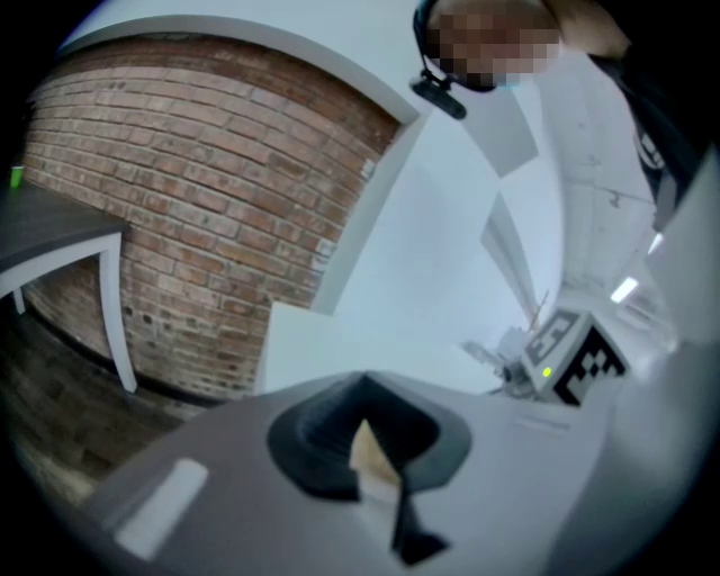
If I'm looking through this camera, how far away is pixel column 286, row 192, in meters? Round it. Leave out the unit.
0.44
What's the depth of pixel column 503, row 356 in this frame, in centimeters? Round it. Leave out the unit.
104
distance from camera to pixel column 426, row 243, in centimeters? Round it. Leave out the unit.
46
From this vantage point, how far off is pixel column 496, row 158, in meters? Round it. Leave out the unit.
0.43
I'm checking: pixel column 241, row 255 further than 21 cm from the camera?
yep
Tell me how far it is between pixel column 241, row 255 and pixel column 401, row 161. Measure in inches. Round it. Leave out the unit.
21
